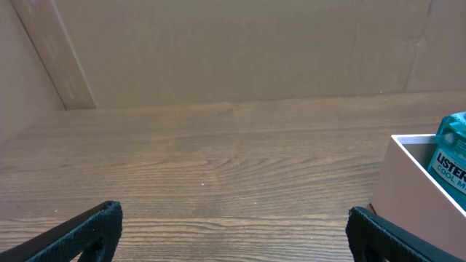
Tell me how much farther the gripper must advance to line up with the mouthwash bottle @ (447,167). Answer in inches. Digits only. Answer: 4.5
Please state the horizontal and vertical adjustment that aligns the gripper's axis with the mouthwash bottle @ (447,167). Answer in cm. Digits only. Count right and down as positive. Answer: [20.4, 5.6]
